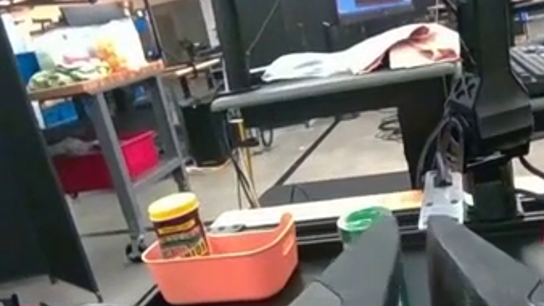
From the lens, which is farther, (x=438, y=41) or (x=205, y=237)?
(x=438, y=41)

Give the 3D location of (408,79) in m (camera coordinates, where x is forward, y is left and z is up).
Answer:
(0.866, -0.232, 0.125)

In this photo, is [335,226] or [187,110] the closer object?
[335,226]

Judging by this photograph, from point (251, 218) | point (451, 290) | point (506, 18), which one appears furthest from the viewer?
point (251, 218)

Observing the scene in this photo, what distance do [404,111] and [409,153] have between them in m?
0.08

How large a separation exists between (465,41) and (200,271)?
0.35 metres

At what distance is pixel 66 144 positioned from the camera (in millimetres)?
3103

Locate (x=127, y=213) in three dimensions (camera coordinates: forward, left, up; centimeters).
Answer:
(298.4, 75.3, -32.3)

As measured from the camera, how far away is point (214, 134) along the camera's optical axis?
12.233 feet

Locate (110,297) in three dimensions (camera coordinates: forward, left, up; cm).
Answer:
(264.9, 74.8, -68.2)

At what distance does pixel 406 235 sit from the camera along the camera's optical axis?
566 mm

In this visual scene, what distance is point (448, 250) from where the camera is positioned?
0.270 ft

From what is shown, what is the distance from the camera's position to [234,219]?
75.2cm

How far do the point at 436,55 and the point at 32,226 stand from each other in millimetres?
2405

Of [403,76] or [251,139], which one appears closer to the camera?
[403,76]

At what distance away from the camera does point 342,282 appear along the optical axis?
73 millimetres

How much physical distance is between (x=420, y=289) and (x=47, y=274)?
2.73 metres

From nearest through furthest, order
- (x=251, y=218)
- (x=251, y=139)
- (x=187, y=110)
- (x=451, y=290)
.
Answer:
(x=451, y=290), (x=251, y=218), (x=251, y=139), (x=187, y=110)

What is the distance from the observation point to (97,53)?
2954mm

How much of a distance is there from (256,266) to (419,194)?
268 millimetres

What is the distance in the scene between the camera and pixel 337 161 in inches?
148.03

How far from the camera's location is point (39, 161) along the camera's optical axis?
254.3 cm

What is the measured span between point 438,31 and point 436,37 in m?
0.02
